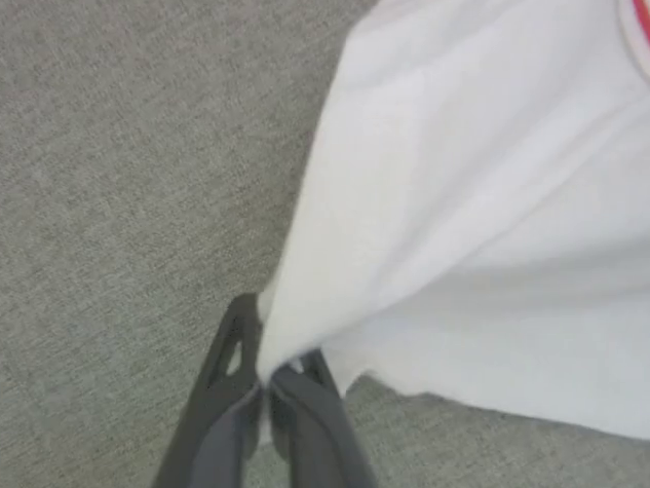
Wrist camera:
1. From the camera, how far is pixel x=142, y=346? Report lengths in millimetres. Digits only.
134
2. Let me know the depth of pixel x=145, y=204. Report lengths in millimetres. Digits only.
135
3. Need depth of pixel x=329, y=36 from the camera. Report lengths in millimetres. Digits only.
137
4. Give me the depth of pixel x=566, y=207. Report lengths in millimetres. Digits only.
132
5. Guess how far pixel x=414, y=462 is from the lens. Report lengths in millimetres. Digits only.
136
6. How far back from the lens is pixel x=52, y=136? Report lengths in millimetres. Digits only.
135
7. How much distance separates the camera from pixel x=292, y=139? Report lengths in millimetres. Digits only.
136
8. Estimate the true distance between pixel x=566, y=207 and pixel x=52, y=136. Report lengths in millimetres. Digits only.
137
